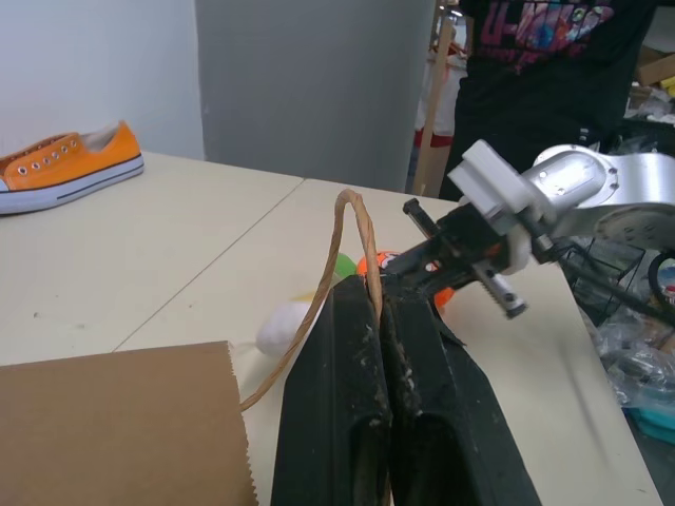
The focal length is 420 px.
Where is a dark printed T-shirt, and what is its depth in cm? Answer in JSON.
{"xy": [552, 63], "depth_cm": 85.1}
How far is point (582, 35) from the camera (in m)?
0.82
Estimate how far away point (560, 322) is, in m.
0.39
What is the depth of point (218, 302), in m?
0.38
